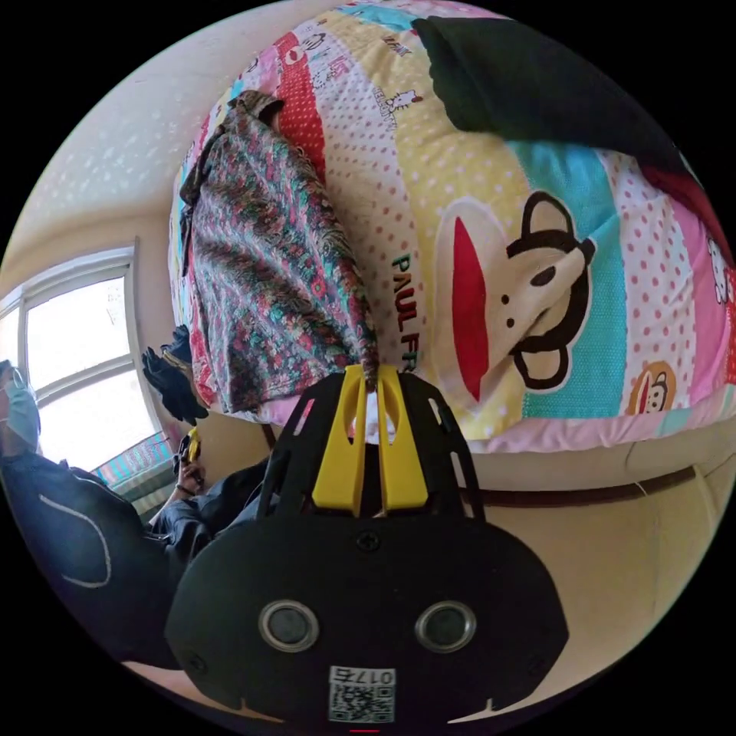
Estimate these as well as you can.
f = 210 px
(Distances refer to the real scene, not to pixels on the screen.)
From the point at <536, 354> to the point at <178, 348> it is 103.9 cm.
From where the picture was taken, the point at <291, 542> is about 4.3 cm away.
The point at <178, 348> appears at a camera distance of 65.2 cm.
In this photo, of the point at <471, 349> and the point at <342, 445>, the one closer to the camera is the point at <342, 445>.
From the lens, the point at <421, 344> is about 18.9 cm away.
